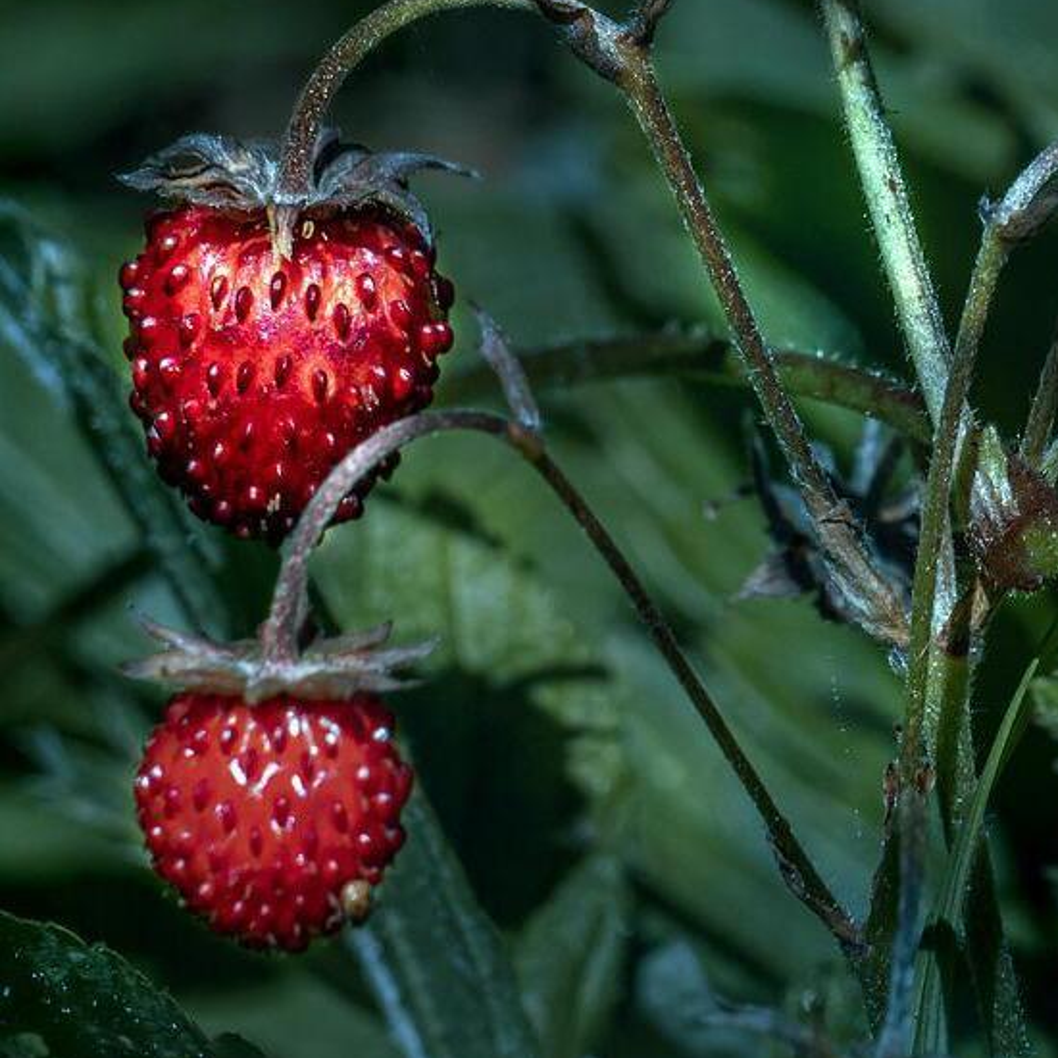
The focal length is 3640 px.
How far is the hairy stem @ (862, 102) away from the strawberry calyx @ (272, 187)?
22 mm.
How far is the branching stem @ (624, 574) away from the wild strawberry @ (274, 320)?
16 mm.
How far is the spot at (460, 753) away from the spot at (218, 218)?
48 mm.
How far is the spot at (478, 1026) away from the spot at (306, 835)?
29 mm.
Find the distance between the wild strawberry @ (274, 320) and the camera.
135 mm.
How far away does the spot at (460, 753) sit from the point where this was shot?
179 mm.
